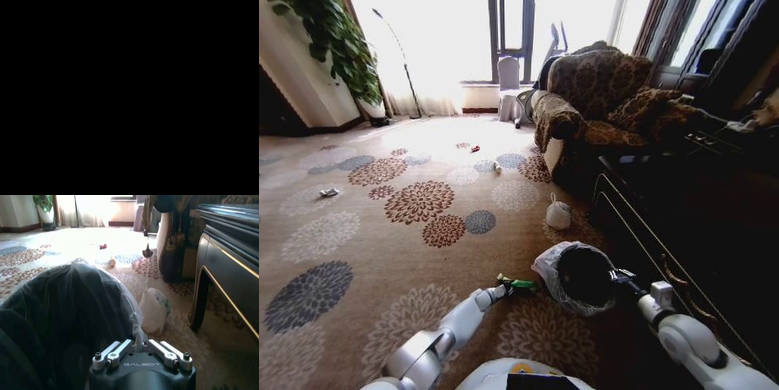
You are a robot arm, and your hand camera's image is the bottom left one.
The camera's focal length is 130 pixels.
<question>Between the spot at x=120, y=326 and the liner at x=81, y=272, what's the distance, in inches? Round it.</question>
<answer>The distance is about 3 inches.</answer>
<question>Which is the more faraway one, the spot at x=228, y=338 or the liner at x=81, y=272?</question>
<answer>I'd go with the spot at x=228, y=338.</answer>
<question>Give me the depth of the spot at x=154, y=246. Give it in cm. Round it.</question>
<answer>The camera is 204 centimetres from the spot at x=154, y=246.</answer>
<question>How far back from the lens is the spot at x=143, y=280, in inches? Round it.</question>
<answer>It's about 50 inches away.</answer>
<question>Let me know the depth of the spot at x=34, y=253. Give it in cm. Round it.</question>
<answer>I'd estimate 188 centimetres.</answer>
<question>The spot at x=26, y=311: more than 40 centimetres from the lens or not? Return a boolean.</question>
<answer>False</answer>
